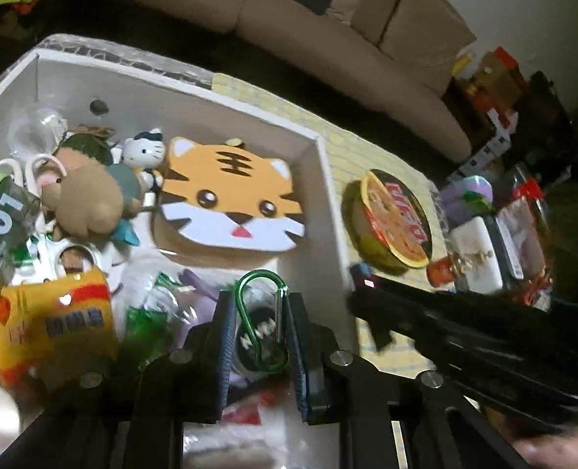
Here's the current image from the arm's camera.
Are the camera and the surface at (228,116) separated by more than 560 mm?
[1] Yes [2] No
[2]

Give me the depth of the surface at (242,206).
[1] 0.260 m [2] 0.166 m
[1]

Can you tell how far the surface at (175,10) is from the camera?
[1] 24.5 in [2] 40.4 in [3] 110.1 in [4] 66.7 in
[1]

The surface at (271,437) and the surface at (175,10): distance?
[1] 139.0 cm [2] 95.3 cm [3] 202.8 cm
[2]

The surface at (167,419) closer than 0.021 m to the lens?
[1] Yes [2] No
[2]

